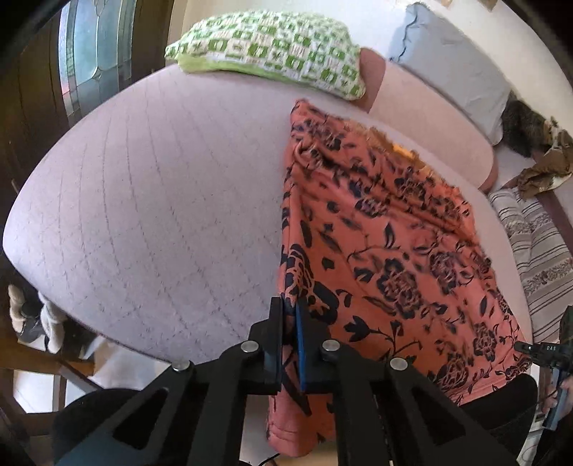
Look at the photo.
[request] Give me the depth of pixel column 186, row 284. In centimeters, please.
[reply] Roughly 16 centimeters.
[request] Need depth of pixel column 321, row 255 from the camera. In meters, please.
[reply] Maybe 0.20 meters.
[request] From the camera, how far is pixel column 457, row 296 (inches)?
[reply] Approximately 9 inches.
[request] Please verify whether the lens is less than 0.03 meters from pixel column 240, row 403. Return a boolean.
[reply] false
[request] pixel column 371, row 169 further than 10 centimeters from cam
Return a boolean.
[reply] true
